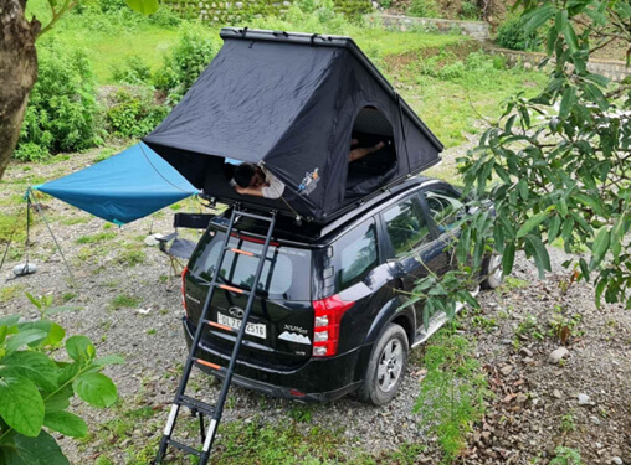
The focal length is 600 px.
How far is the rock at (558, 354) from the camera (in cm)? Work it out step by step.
Opposite edges: (548, 361), (567, 349)
Actual size ≈ 22.0 cm
Size in pixels = √((567 - 548)² + (361 - 349)²) = 22 px
Distance = focal length · actual size / size in pixels = 600 · 22.0 / 22 = 600.0 cm
